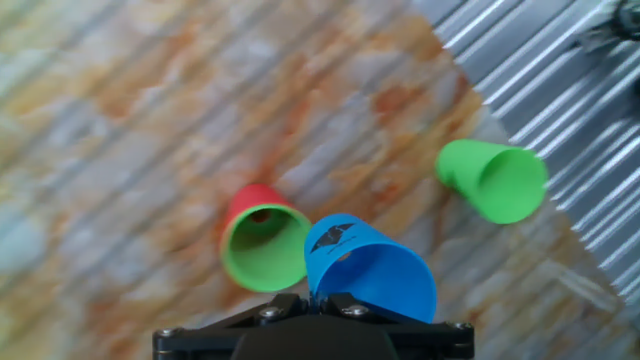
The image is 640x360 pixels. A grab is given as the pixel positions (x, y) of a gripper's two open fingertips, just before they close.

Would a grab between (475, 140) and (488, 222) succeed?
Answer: Yes

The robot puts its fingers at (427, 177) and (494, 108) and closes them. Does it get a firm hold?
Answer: No

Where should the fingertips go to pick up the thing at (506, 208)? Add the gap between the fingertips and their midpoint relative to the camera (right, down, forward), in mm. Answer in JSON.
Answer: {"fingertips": [[472, 219], [514, 136]], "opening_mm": 90, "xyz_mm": [167, 3, 443]}

